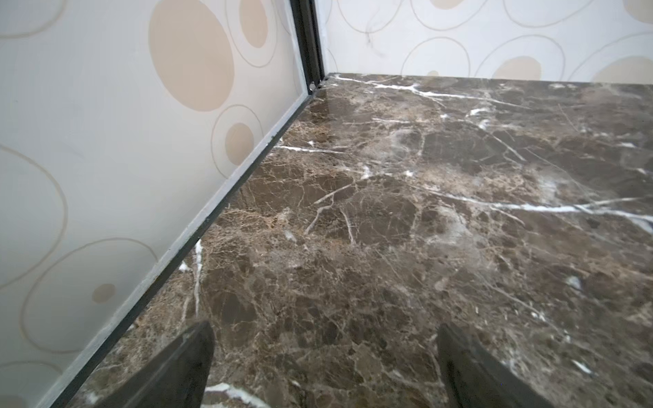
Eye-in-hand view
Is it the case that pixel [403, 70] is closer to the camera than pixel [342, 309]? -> No
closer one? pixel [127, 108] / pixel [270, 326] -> That's pixel [270, 326].
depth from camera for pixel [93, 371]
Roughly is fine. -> 6in.
